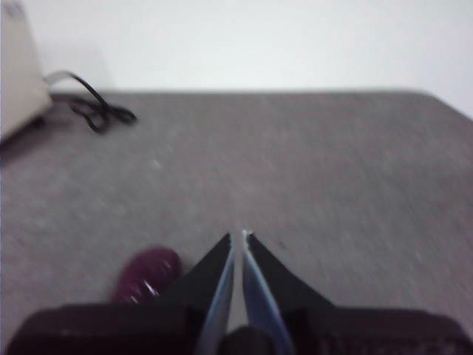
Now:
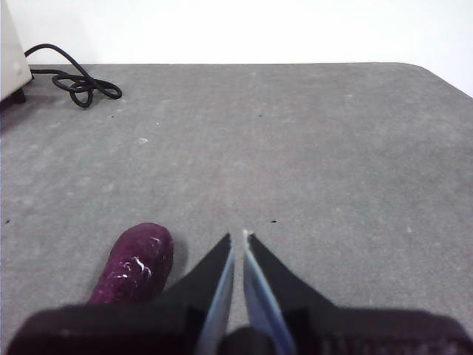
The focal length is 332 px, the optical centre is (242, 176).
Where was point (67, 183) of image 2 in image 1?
[81, 205]
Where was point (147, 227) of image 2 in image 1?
[157, 251]
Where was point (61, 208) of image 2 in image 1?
[74, 231]
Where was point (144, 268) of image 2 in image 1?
[153, 292]
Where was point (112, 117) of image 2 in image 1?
[126, 141]
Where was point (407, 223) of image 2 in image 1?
[417, 250]
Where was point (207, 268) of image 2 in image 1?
on the gripper
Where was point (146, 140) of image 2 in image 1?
[158, 165]
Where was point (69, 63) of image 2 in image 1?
[86, 90]
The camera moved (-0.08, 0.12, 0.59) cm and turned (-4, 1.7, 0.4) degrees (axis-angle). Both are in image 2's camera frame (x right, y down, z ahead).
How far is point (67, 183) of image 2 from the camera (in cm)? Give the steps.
Match in image 1: (81, 205)
Lens distortion: small
With the camera's turn undone = (81, 205) rotated by (4, -1.7, -0.4) degrees = (69, 183)
Disparity in x = 69 - 67 = 2 px, too small to triangulate
Depth by eye ~ 36.9 cm
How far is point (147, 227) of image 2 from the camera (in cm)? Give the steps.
Match in image 1: (157, 251)
Lens distortion: small
With the camera's turn undone = (157, 251) rotated by (4, -1.7, -0.4) degrees = (148, 228)
Disparity in x = 148 - 147 = 1 px, too small to triangulate
Depth by eye ~ 25.7 cm
